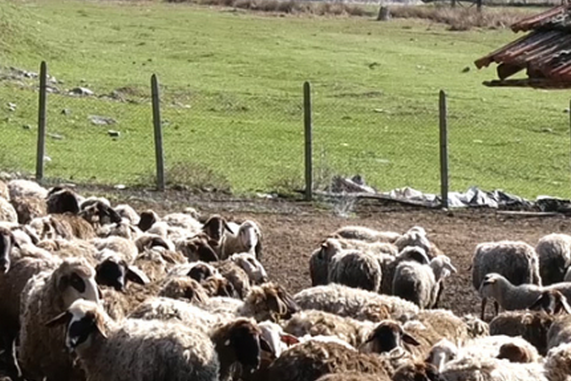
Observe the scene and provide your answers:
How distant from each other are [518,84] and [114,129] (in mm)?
23253

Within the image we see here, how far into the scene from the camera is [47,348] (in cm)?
1326

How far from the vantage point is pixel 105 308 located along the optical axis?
13.8 m

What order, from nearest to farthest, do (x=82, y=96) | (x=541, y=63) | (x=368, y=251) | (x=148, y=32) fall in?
1. (x=541, y=63)
2. (x=368, y=251)
3. (x=82, y=96)
4. (x=148, y=32)

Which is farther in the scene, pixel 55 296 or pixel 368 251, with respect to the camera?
pixel 368 251

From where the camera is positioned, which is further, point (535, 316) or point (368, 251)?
point (368, 251)

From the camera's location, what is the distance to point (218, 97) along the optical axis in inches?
1693

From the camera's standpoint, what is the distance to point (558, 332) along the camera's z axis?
15.4 meters

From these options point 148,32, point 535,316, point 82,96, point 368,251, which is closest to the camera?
point 535,316

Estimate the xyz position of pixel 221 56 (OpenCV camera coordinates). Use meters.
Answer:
(-1.87, -3.90, 52.37)

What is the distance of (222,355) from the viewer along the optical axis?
41.1 feet

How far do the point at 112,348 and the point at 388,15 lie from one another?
200 feet

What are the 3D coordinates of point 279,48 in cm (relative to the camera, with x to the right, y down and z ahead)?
(-18, -440, 5564)

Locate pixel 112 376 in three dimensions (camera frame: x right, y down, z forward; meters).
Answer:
(-1.18, 1.26, 12.16)

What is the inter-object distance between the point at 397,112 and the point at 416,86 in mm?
5810

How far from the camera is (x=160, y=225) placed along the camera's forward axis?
20.2 meters

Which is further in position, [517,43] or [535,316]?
[535,316]

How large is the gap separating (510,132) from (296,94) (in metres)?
6.64

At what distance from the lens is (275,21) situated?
2586 inches

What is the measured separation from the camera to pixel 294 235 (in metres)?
24.0

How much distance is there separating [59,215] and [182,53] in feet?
112

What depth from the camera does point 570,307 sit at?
1752 centimetres

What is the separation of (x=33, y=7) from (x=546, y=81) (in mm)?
49578
